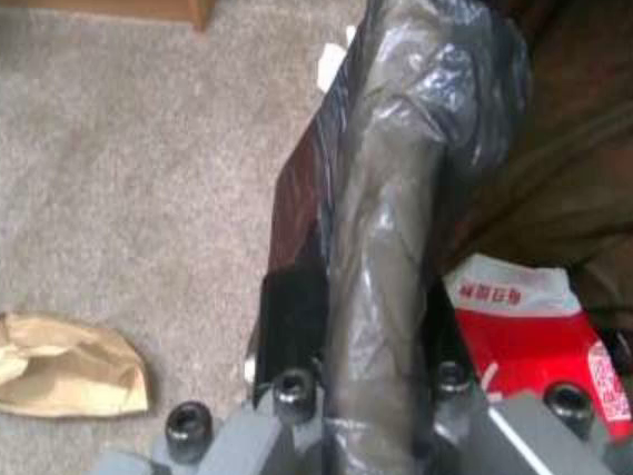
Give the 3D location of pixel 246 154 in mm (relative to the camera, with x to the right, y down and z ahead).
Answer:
(-87, -76, 670)

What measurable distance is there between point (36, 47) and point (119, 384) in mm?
472

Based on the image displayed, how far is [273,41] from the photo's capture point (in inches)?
30.02

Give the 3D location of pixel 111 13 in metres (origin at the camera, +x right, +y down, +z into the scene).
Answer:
(-0.308, -0.252, 0.807)

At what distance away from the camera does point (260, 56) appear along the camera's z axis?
751 millimetres

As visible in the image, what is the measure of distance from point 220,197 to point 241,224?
41mm

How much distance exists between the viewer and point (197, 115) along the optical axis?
70.5 centimetres

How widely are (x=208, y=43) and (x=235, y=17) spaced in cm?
5.5

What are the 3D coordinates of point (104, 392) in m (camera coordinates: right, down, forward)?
(-0.202, 0.111, 0.511)

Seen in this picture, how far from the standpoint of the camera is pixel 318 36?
29.98 inches

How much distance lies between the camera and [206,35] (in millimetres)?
778

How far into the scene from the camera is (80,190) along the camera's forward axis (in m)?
0.656

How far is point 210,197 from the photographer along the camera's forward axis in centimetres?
64.2

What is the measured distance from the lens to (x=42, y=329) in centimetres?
53.6

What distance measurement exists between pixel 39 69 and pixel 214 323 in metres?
0.425

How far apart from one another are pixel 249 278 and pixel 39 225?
0.870ft

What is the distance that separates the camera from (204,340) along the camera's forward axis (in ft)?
1.831
